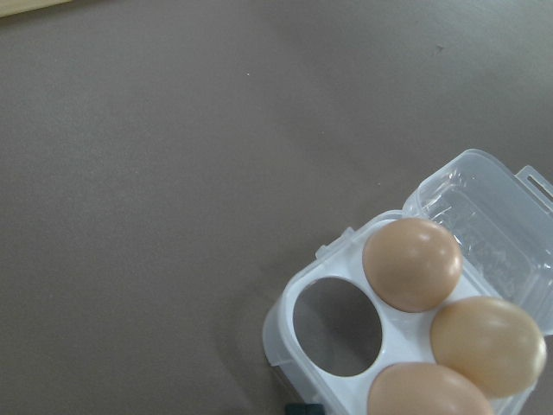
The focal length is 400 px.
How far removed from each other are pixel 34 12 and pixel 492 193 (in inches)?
12.35

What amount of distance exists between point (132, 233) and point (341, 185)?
12.7cm

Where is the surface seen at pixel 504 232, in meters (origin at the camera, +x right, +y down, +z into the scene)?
(0.152, 0.015, 0.269)

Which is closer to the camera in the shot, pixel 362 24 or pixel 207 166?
pixel 207 166

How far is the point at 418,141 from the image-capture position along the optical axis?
11.67 inches

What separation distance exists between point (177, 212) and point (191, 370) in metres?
0.08

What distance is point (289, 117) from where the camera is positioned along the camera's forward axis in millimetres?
268

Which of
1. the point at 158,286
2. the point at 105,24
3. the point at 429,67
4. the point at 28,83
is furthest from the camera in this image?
the point at 429,67

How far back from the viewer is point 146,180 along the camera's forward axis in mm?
212

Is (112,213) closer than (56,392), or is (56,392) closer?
(56,392)

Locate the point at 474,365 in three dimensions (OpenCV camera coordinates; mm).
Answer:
(79, 62, 160)

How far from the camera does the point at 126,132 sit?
8.77 inches

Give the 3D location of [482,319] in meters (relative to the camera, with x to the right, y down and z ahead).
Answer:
(0.085, 0.045, 0.166)

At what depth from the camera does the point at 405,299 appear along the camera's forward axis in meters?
0.17

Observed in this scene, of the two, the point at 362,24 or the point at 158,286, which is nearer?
the point at 158,286

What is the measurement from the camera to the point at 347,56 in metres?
0.32

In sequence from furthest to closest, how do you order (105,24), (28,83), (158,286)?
1. (105,24)
2. (28,83)
3. (158,286)

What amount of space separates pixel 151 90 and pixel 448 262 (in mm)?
190

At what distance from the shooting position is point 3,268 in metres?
0.17

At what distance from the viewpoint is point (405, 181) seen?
271 millimetres

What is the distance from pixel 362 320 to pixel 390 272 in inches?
1.80

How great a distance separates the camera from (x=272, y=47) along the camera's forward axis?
11.81 inches

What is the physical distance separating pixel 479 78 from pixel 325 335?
29.9 centimetres
